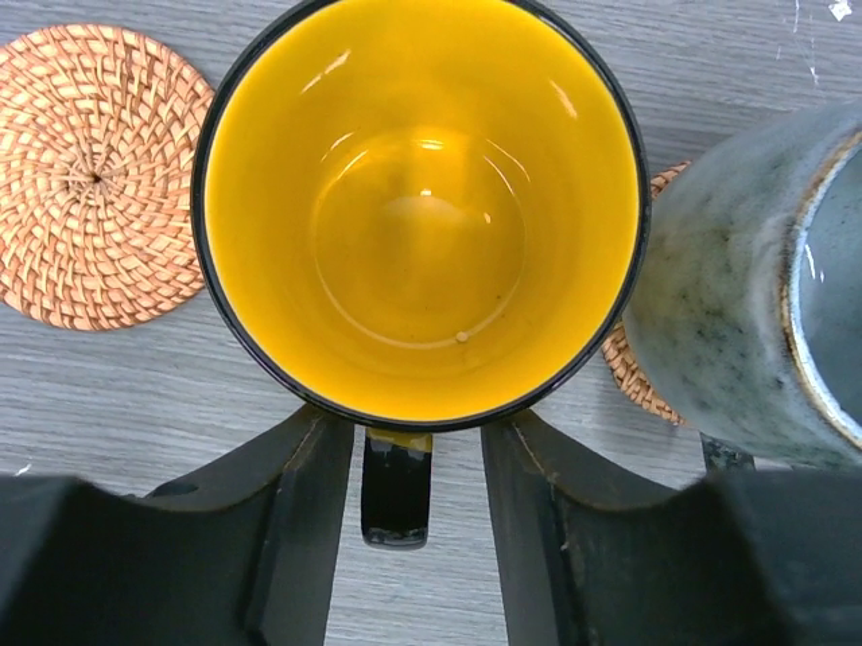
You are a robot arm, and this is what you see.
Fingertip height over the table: 4.8 centimetres
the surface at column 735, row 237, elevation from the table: 8.2 centimetres
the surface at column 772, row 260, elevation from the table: 9.1 centimetres
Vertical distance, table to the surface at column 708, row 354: 7.4 centimetres
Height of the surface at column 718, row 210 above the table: 7.4 centimetres
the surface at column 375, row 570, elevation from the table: 0.0 centimetres
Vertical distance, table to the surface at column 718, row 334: 7.9 centimetres
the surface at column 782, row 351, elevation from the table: 9.2 centimetres
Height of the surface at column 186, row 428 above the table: 0.0 centimetres
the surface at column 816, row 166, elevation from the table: 9.1 centimetres
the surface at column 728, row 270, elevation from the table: 8.2 centimetres
